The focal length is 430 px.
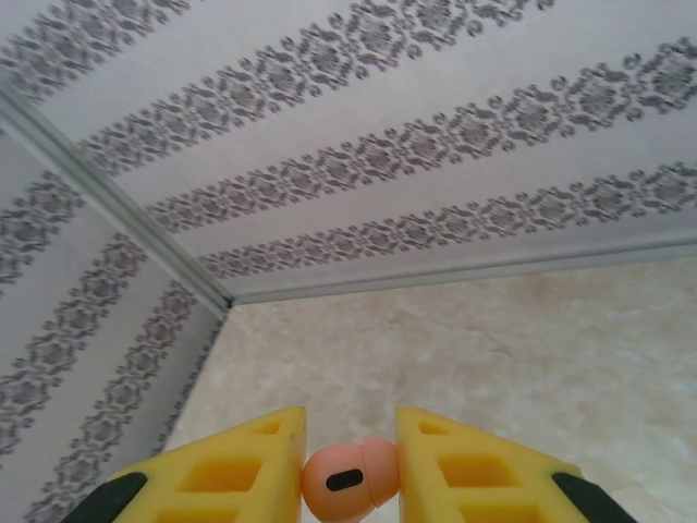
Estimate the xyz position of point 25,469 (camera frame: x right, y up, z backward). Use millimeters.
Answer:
(-435, -273, -571)

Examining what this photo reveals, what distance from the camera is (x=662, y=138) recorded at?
42.6 centimetres

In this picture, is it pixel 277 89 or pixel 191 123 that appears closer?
pixel 277 89

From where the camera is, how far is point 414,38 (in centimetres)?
41.3

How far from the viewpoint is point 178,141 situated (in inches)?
23.41

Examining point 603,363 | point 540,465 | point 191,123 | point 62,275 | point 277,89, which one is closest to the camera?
point 540,465

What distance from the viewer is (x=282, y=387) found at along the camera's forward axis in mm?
640

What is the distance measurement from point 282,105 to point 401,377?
36.9cm

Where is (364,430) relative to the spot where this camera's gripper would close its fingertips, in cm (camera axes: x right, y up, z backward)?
(1.9, -16.9, -43.7)

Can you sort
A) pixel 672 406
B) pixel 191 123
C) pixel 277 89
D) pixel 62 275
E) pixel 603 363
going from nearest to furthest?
pixel 672 406 < pixel 603 363 < pixel 277 89 < pixel 191 123 < pixel 62 275

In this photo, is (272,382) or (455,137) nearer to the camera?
(455,137)

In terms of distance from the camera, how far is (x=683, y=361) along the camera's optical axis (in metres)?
0.416

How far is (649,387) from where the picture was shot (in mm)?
415

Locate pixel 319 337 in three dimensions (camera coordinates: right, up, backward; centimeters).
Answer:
(-4.6, -11.1, -67.2)

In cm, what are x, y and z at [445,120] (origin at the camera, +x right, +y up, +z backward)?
(10.7, 16.0, -47.1)

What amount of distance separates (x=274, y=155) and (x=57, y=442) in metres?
0.513

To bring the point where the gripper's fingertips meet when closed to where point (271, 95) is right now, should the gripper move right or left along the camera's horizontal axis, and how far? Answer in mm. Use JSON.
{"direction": "left", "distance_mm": 91}

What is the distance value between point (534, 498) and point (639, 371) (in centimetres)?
46.4

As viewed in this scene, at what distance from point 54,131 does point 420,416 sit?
745 millimetres

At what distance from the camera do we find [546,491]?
0.193 feet

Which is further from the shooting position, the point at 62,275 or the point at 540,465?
the point at 62,275

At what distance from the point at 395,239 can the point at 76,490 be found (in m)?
0.596

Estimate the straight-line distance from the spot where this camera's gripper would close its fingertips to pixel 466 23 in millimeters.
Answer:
409

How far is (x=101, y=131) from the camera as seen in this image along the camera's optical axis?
0.614 m

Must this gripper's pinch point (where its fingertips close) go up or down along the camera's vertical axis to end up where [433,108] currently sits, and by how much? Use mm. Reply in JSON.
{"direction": "up", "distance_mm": 207}

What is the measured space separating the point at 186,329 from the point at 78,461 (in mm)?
269

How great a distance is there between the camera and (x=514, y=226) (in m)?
0.561
